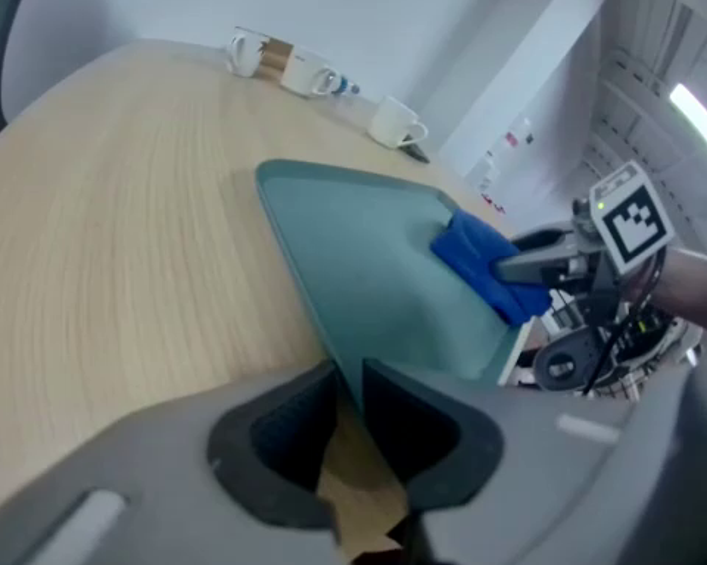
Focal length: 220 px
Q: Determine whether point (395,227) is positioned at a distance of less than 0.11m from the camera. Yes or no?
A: no
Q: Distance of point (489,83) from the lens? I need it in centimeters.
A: about 69.5cm
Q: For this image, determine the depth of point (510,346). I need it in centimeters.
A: about 19.9cm
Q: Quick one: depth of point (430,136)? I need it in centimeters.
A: about 98.0cm
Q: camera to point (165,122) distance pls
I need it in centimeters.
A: about 13.9cm
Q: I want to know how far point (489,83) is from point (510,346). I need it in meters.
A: about 1.185m
